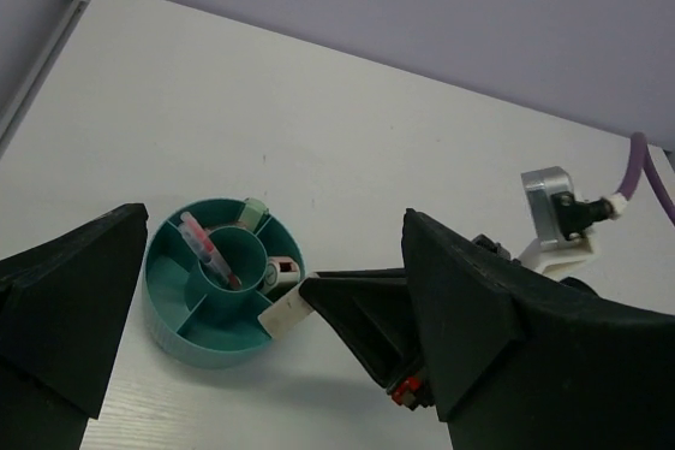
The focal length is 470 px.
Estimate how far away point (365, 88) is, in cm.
77.3
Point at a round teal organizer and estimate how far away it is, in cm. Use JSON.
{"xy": [203, 323], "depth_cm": 46.0}
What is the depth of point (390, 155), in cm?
70.4
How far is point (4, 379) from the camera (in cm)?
7.7
